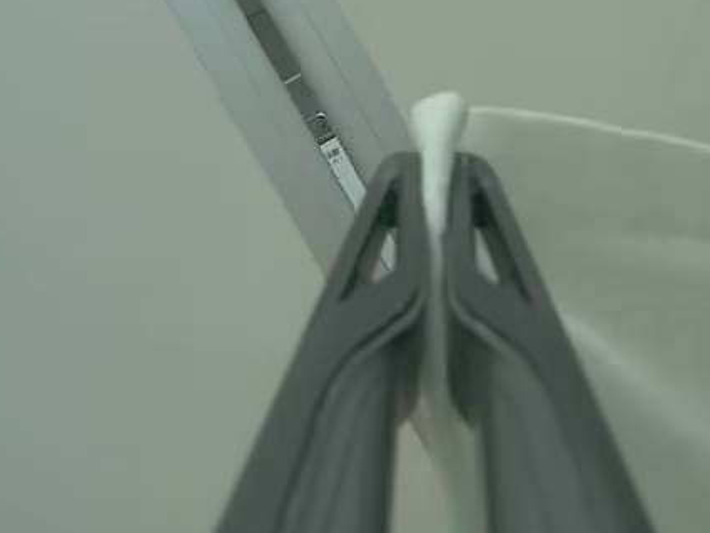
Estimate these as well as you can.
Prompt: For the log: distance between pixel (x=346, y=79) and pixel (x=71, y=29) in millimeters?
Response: around 144 millimetres

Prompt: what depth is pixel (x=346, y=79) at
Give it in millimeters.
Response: around 437 millimetres

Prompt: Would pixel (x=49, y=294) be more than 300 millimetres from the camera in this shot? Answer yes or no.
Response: yes

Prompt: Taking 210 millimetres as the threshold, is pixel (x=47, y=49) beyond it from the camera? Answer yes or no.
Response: yes

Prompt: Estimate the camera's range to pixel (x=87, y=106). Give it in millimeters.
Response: around 413 millimetres

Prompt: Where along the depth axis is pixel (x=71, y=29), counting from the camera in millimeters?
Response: around 410 millimetres

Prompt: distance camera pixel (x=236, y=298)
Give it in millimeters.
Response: around 429 millimetres

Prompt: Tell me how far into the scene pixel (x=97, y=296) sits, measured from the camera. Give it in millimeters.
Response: around 417 millimetres

